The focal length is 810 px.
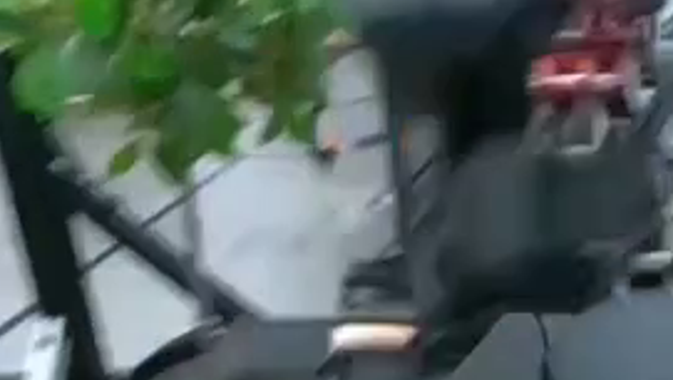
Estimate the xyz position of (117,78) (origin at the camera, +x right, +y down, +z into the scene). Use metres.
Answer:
(-0.116, -0.060, 0.458)

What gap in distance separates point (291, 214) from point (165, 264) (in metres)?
3.045

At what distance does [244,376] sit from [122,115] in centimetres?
20.7

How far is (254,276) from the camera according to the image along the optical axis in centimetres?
309.1

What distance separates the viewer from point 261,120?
1.618 feet

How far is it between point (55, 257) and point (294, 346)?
213mm

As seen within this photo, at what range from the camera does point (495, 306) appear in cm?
24.9

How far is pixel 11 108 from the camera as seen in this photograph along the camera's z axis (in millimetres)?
649

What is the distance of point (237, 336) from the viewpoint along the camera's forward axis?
2.099 ft

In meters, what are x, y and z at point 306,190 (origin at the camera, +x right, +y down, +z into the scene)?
(-0.129, 0.002, 3.995)

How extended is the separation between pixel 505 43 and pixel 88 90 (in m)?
0.281

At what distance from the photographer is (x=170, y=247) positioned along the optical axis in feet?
2.187

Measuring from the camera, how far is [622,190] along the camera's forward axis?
0.759 feet

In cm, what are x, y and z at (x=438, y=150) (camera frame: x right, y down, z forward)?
(3.5, -1.3, 27.2)

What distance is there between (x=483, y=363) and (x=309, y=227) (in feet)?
11.220

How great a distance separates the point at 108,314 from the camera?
699 mm

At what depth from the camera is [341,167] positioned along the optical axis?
415.6 cm
